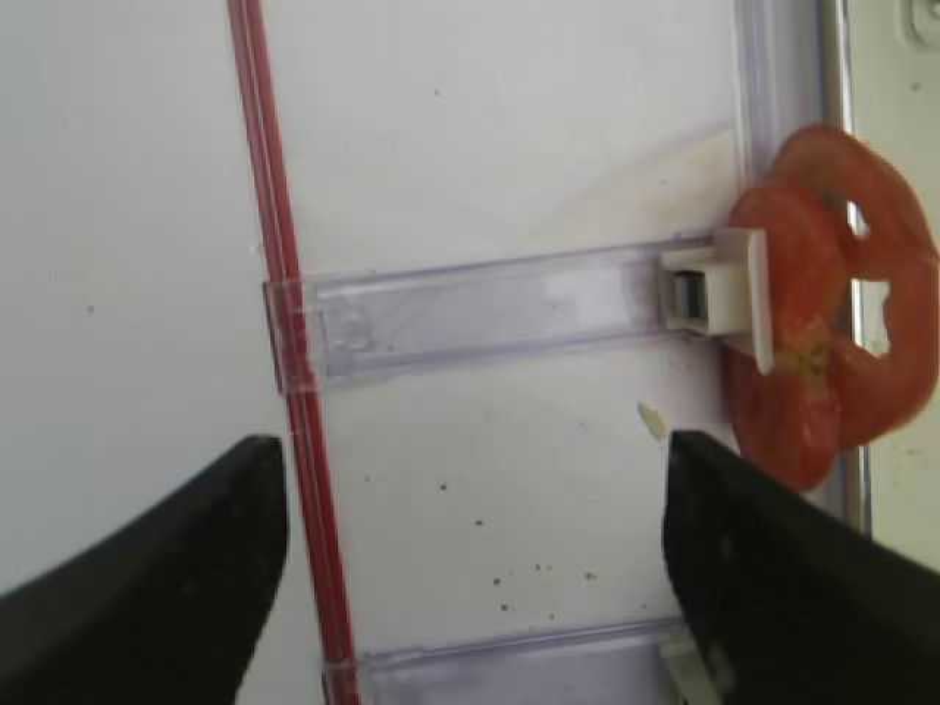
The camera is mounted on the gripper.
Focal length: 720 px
the tomato slice at (785, 411) lateral offset = right by 9.0 cm
TCP to the tomato slice at (785, 411) along tool axis = 8.0 cm
